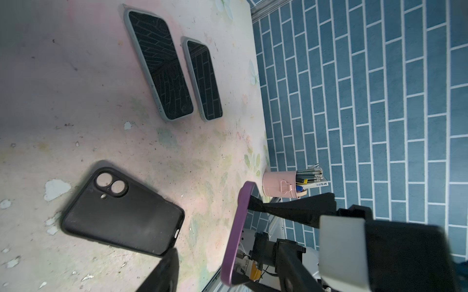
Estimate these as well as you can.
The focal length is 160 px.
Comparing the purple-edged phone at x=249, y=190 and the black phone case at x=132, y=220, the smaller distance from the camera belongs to the purple-edged phone.
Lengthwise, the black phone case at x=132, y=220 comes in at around 151 millimeters.
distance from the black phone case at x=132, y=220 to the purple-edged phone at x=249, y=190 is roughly 186 millimeters
